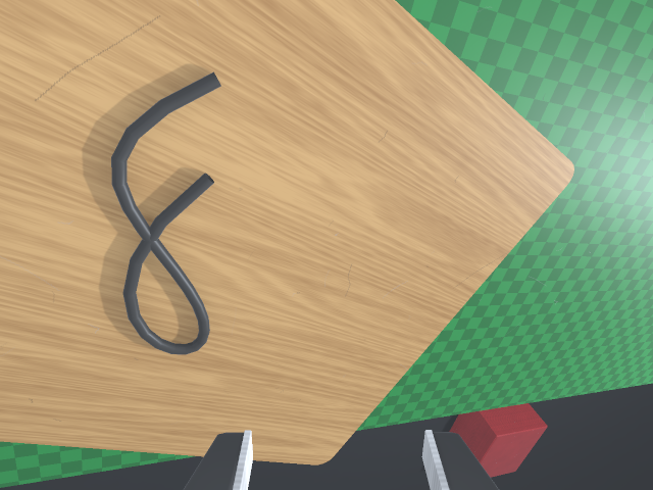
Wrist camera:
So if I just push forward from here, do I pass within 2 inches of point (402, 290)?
no
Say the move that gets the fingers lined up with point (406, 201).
For the TCP to aim directly at point (406, 201), the required in-plane correction is 1.8 inches right and 0.3 inches up.
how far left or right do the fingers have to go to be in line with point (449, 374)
Relative to the jaws, the side-to-side position of point (449, 374) is 4.1 inches right.
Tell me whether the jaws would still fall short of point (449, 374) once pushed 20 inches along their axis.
no
